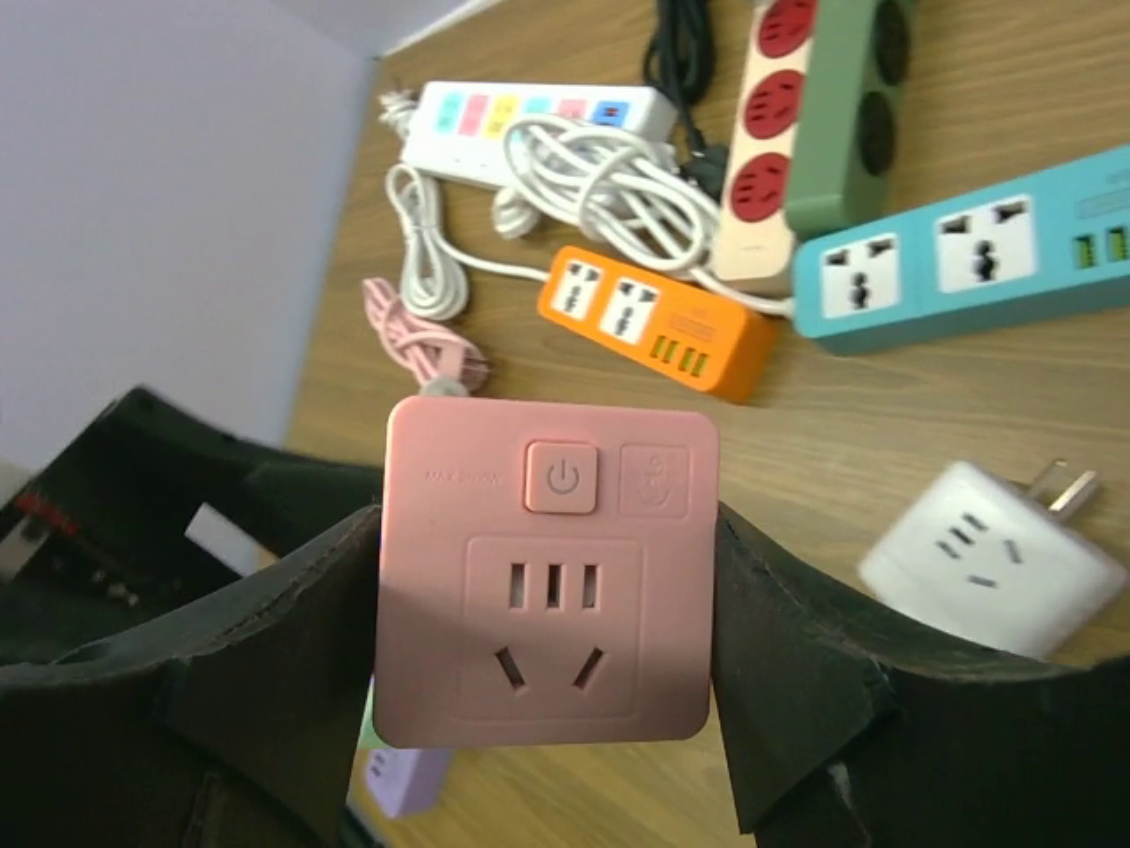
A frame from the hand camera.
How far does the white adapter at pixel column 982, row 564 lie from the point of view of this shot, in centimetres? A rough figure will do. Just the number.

23

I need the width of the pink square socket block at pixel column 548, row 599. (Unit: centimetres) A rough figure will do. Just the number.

6

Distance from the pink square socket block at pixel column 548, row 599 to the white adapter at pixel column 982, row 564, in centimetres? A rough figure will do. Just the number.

18

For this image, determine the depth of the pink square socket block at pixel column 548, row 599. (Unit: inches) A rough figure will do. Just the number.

5

